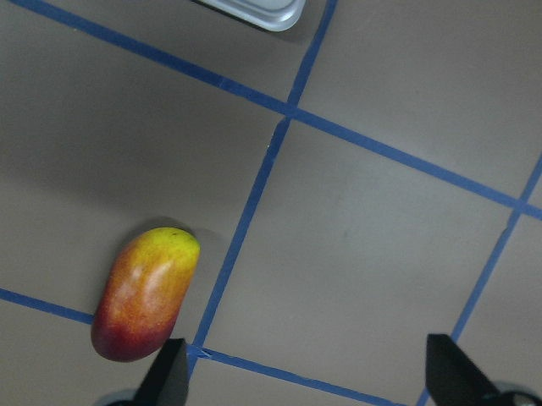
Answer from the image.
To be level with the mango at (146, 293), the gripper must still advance 0.131 meters.
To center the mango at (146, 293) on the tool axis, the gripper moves 0.108 meters left and 0.025 meters down.
